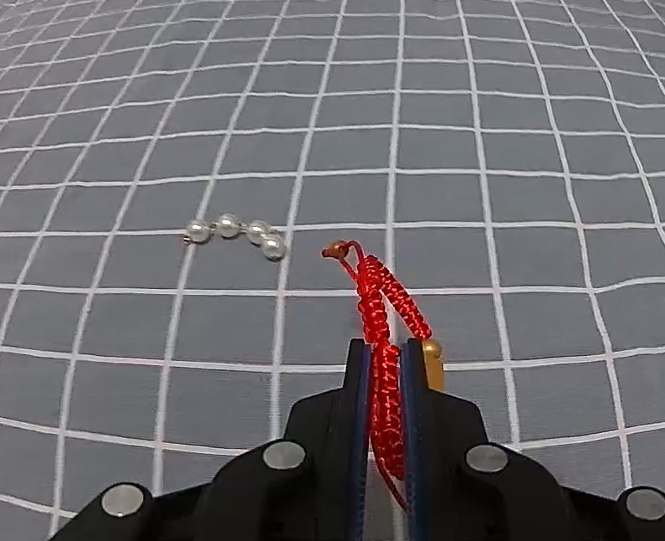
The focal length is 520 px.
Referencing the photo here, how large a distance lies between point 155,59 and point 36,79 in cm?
11.6

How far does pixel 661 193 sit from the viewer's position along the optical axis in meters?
0.252

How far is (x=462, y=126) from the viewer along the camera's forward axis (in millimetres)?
294

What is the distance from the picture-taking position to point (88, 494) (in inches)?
7.61

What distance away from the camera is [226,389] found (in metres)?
0.217

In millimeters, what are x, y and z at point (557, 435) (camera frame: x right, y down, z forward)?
(93, 72, 196)

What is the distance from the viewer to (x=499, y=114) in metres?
0.300

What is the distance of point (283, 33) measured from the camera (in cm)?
37.0

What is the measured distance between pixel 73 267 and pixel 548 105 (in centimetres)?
30.5

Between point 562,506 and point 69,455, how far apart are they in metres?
0.213

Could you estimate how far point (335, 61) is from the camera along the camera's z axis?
0.342m

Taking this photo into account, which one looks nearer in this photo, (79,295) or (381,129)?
(79,295)

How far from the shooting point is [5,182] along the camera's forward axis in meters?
0.297

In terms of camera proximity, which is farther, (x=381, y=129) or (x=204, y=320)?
(x=381, y=129)

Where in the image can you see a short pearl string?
(237,229)

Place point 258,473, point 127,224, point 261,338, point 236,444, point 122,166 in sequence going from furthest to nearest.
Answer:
point 122,166
point 127,224
point 261,338
point 236,444
point 258,473

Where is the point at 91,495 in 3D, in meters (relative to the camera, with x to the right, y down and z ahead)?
(-0.107, 0.099, 0.193)

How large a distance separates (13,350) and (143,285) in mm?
81
